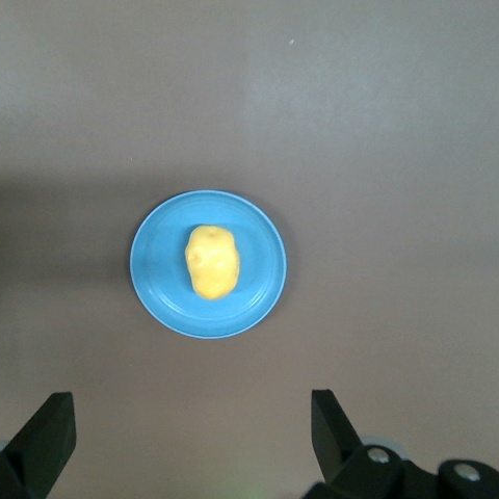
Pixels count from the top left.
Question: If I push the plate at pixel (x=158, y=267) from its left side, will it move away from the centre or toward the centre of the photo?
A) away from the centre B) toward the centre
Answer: B

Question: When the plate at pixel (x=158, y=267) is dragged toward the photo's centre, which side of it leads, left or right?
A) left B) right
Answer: B

